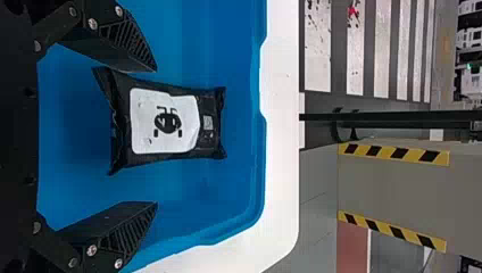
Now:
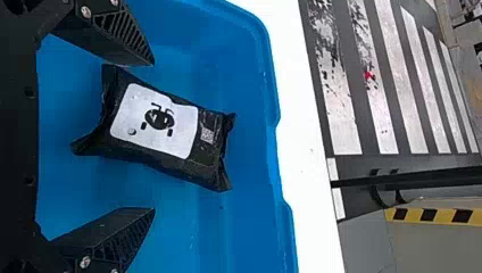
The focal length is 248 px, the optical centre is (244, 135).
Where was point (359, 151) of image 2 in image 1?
[328, 89]
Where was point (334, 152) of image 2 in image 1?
[305, 88]
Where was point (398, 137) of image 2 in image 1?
[366, 79]
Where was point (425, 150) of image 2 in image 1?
[386, 95]
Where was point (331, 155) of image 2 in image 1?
[302, 89]
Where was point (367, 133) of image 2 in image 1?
[339, 73]
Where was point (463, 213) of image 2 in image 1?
[401, 151]
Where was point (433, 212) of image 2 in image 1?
[378, 148]
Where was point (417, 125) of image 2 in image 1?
[385, 70]
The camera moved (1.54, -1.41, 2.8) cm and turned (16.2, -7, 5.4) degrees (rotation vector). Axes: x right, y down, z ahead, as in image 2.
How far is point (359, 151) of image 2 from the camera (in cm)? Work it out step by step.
In image 1: (328, 89)
Lens distortion: small
Corrected for the turn = (328, 89) rotated by (-16.2, 7, -5.4) degrees = (360, 150)
Disparity in x = 360 - 359 = 1 px, too small to triangulate
Depth by eye: about 196.9 cm
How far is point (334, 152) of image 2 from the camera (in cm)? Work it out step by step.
In image 1: (305, 88)
Lens distortion: small
Corrected for the turn = (305, 88) rotated by (-16.2, 7, -5.4) degrees = (336, 151)
Disparity in x = 336 - 334 = 2 px, too small to triangulate
Depth by eye: about 175.1 cm
